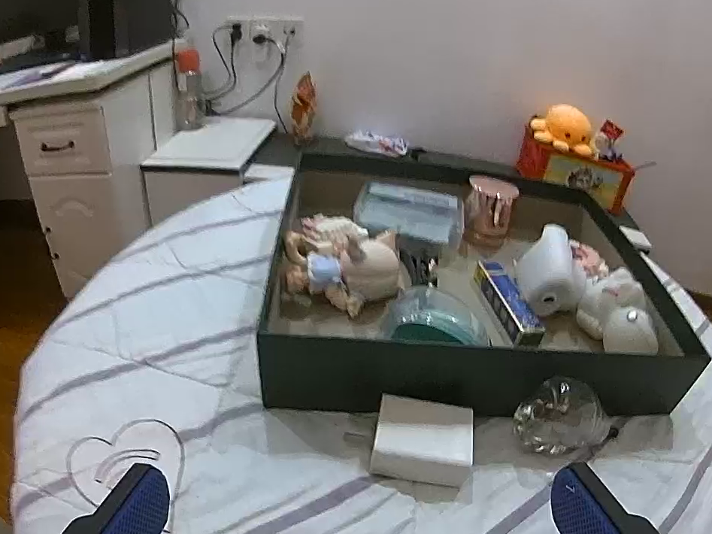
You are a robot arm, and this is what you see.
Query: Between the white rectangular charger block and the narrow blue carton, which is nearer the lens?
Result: the white rectangular charger block
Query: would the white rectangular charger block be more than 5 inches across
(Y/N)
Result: N
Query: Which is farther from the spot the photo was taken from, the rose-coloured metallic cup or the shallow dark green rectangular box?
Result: the rose-coloured metallic cup
